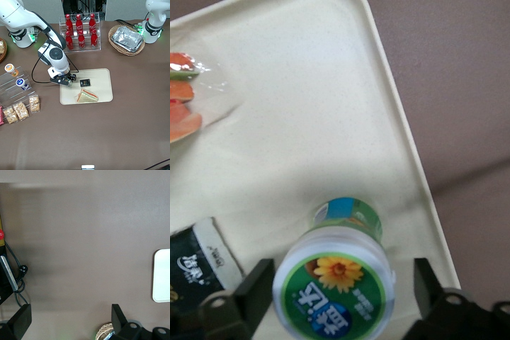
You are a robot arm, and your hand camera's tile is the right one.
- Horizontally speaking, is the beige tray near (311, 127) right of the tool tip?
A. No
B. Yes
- A
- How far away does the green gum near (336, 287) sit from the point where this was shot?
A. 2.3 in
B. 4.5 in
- B
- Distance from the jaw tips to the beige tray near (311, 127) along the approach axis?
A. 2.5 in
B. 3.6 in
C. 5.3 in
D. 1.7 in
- D
